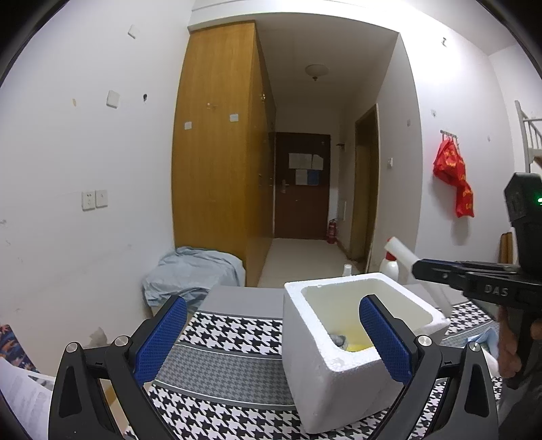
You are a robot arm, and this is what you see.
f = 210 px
How big is the depth gap between point 301,83 and point 255,100 in centimeters?
~93 cm.
Point 239,260 further away than point 129,310?
Yes.
Let me know the depth of point 158,266. (Unit: centimeters)
~129 cm.
Say the depth of point 116,256. (Unit: centimeters)
~88 cm.
Tell me if point 302,408 is nearer to the camera than 44 cm.
Yes.
